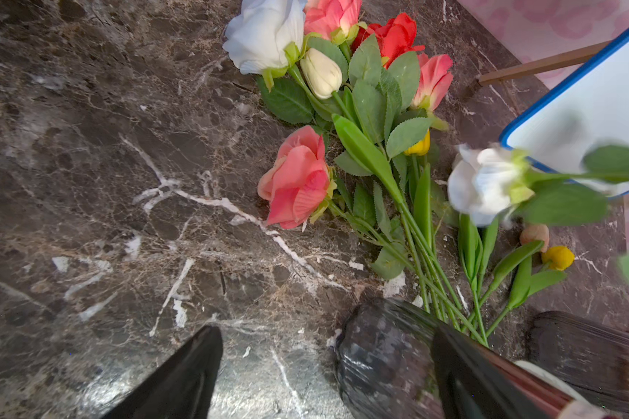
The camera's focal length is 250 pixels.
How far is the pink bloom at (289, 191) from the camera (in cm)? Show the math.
True size ≈ 7.9 cm
Opposite edges: (270, 224), (323, 139)
Size in the image = √((323 − 270)² + (224 − 139)²) = 100 px
Depth = focal length × true size / size in the image = 250 × 7.9 / 100 = 19.8 cm
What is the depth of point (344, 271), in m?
0.251
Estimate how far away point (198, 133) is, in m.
0.210
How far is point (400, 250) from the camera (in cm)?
26.5
